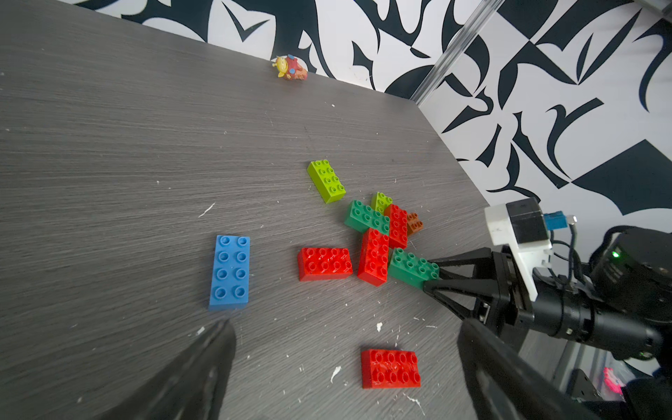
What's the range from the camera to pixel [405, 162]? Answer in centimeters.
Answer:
Approximately 56.6 centimeters.
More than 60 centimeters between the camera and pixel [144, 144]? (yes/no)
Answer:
No.
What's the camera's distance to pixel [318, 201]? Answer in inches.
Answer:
Its depth is about 14.1 inches.
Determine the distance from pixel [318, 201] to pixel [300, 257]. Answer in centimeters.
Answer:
About 10.3 centimeters.
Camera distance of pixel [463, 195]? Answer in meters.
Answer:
Roughly 0.630 meters.
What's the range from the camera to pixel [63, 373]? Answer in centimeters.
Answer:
It's roughly 15.7 centimeters from the lens.
